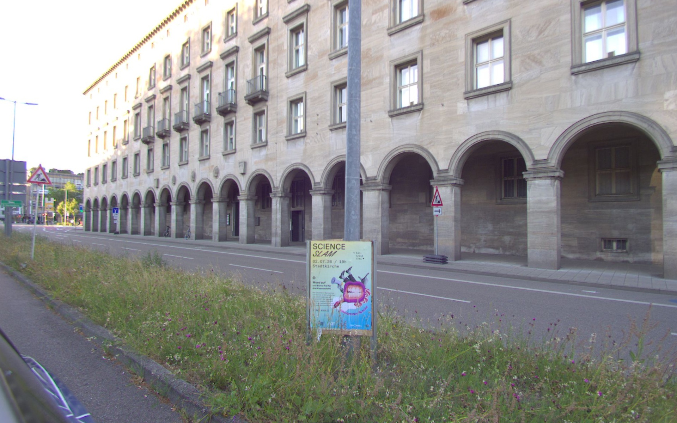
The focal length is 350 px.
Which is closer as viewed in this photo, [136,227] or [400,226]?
[400,226]

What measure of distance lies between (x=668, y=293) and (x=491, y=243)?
792 centimetres

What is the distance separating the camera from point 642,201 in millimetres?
13112

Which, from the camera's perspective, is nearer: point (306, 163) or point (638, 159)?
point (638, 159)

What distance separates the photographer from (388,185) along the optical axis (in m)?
17.3

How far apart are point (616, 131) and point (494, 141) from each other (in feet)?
15.2

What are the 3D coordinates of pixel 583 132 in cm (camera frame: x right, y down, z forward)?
(848, -257, 1190)

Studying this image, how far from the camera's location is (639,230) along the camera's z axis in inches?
518

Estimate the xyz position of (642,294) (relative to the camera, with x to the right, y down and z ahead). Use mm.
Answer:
(7741, 2040, 8789)

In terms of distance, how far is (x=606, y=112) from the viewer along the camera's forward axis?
11.1 m

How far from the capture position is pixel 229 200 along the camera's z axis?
1068 inches

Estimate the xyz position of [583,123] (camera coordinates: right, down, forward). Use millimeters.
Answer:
(8202, -2759, 11533)

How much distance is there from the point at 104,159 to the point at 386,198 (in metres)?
43.5

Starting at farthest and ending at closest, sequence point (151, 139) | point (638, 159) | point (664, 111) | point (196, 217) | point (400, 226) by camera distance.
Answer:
point (151, 139), point (196, 217), point (400, 226), point (638, 159), point (664, 111)

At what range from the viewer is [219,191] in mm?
26579

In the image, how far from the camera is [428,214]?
61.8 feet

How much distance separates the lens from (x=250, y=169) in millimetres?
23938

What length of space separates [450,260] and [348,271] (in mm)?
4819

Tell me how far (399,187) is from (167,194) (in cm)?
2423

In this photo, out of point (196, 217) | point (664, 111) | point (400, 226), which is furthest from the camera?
point (196, 217)

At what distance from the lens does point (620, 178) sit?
13.8 m

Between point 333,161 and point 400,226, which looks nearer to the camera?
point 333,161

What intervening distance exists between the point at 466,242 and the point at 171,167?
86.7 feet
